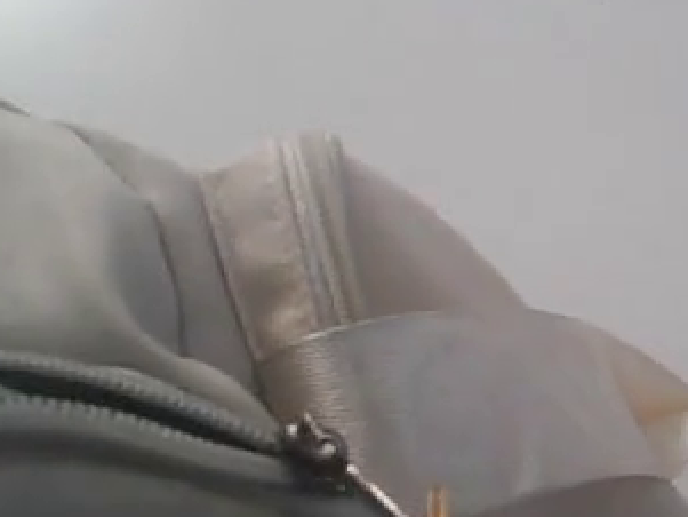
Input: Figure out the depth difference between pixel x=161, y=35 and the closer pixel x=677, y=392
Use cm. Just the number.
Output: 11.2
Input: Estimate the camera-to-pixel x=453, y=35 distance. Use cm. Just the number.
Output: 42.7
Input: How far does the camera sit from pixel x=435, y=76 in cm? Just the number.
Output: 41.6
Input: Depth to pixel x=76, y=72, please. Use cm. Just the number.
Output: 43.9
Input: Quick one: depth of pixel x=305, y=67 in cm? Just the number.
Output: 42.7
